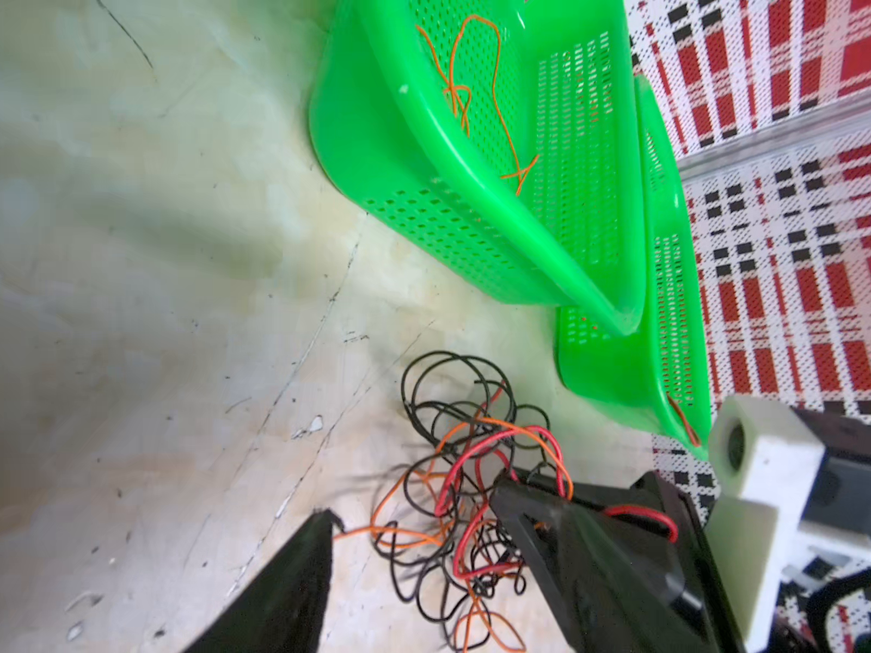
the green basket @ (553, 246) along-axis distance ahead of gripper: 8.8 centimeters.
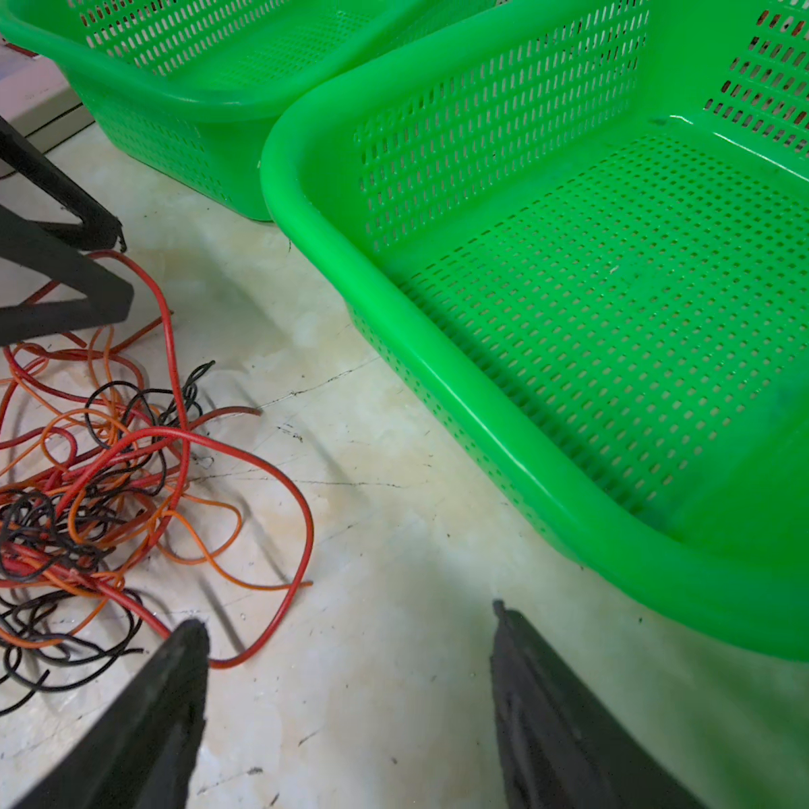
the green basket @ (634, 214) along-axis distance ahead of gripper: 25.8 centimeters.
